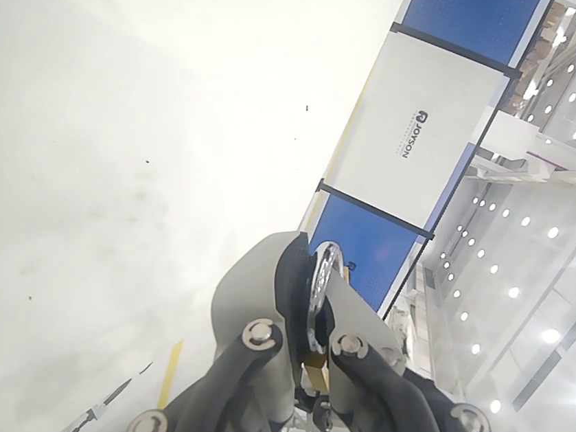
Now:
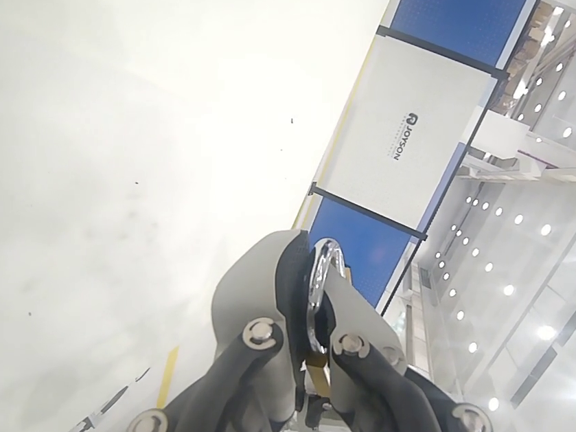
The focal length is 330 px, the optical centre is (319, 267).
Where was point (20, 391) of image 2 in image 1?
[20, 379]
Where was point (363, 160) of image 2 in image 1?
[371, 157]
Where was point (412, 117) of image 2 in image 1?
[422, 114]
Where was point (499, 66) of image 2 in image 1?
[512, 65]
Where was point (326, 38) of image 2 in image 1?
[343, 25]
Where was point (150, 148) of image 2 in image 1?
[162, 128]
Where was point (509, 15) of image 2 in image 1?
[522, 14]
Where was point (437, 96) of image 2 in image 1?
[447, 94]
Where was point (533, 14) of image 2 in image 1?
[546, 14]
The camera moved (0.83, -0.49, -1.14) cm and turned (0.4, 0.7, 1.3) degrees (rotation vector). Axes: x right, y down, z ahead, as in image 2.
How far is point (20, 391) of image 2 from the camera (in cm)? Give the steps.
Same point in image 1: (20, 379)
Lens distortion: too large to triangulate
Estimated depth ≈ 20.6 cm
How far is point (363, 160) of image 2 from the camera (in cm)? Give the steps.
Same point in image 1: (371, 157)
Lens distortion: small
With the camera's turn undone = (371, 157) rotated by (-0.4, -0.7, -1.3) degrees = (364, 159)
Shift in x = 364 - 363 = 1 px, too small to triangulate
Estimated depth ≈ 307.1 cm
